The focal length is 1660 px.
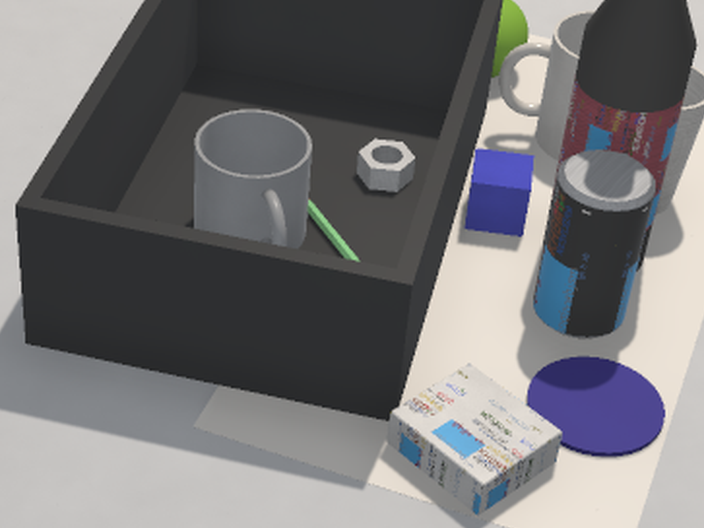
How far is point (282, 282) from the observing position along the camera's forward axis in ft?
3.429

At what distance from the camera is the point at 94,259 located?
1.068 m

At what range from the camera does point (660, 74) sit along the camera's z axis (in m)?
1.115

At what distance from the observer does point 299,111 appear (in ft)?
4.479

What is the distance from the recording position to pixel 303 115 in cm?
136.1

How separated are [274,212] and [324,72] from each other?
0.265 metres

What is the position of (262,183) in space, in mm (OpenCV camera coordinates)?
(-63, -56, 1164)

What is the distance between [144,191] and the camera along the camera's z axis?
4.160 feet

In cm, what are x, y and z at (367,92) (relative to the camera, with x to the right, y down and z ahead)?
(1.3, -14.3, 138.7)

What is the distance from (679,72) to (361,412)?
311 millimetres

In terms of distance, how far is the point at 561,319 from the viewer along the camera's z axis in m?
1.168

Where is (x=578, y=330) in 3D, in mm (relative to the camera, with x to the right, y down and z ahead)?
(159, 47, 1169)

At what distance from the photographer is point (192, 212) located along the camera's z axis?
49.29 inches

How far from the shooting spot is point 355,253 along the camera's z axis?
1229 mm
